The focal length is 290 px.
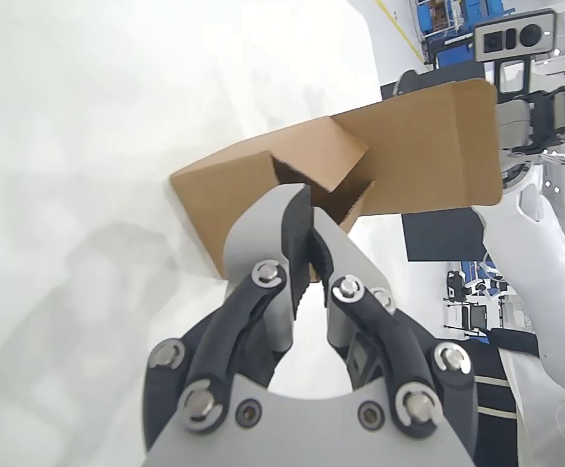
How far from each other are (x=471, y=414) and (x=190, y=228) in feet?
0.58

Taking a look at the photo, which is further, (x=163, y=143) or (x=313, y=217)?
(x=163, y=143)

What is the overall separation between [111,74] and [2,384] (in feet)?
0.52

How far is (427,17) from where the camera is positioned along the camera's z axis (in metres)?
5.44

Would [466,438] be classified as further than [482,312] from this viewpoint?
No

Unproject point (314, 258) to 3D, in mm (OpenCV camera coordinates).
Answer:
(13, 9, 112)

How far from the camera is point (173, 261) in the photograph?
0.19m

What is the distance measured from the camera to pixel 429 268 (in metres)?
4.56

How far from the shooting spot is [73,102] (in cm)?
14.7

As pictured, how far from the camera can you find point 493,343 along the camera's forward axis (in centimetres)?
63.9

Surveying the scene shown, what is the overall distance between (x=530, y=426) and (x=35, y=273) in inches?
29.93

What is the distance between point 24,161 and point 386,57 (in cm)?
394.0

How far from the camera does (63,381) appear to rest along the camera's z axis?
14.0 cm

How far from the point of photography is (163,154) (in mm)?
187

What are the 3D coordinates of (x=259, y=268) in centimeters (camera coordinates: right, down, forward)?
(-0.7, 1.0, 8.7)

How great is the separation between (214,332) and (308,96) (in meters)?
0.33

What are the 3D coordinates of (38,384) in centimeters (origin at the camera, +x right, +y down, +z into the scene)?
(-10.6, 6.6, 13.2)

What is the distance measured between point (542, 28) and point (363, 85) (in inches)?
12.43

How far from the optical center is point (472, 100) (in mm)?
143

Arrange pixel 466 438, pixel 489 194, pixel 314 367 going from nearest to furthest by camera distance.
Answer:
pixel 466 438 < pixel 489 194 < pixel 314 367

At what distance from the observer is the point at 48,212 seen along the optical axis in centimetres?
13.8

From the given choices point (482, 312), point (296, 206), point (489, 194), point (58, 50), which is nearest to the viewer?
point (296, 206)

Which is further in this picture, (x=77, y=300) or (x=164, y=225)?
(x=164, y=225)
